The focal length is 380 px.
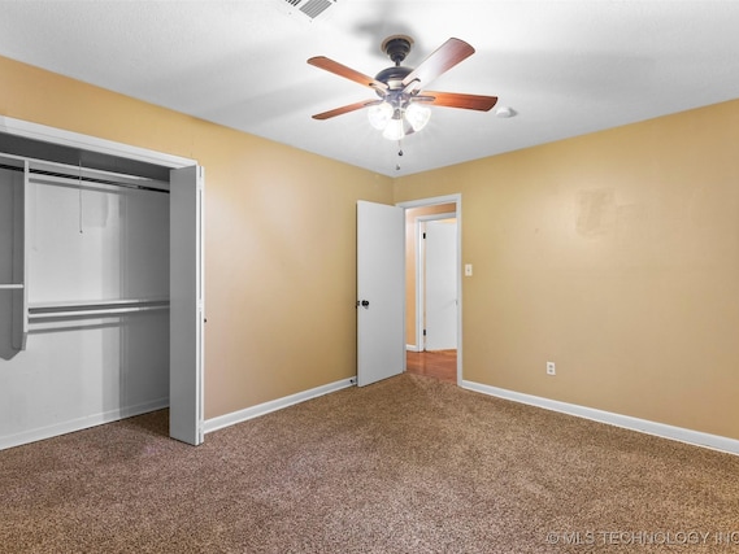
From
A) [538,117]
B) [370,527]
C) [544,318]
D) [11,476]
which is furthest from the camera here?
[544,318]

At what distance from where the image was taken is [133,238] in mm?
3568

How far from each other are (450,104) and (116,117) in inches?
90.1

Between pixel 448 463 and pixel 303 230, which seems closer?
pixel 448 463

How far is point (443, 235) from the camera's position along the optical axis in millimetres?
6327

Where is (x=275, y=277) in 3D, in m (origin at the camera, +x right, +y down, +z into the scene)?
(-0.90, 0.00, 3.65)

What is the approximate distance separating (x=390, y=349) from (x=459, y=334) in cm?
90

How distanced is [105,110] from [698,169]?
14.1 ft

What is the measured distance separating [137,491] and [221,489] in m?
0.49

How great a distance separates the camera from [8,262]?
2.89 meters

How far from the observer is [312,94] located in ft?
8.61

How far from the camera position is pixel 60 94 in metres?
2.40

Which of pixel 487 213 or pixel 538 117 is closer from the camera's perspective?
pixel 538 117

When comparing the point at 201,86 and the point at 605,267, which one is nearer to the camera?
the point at 201,86

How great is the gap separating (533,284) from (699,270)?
124cm

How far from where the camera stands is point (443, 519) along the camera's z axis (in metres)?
2.01

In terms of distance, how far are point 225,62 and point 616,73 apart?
7.86 feet

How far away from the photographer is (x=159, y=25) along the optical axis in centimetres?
192

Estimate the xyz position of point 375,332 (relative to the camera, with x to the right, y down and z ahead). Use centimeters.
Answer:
(8, 67, 452)

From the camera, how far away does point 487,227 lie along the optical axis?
406cm

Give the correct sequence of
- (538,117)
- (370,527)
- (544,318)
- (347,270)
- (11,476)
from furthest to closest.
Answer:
1. (347,270)
2. (544,318)
3. (538,117)
4. (11,476)
5. (370,527)

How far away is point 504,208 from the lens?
393 centimetres

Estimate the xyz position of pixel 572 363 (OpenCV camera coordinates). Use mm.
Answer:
(1858, 800, 3492)
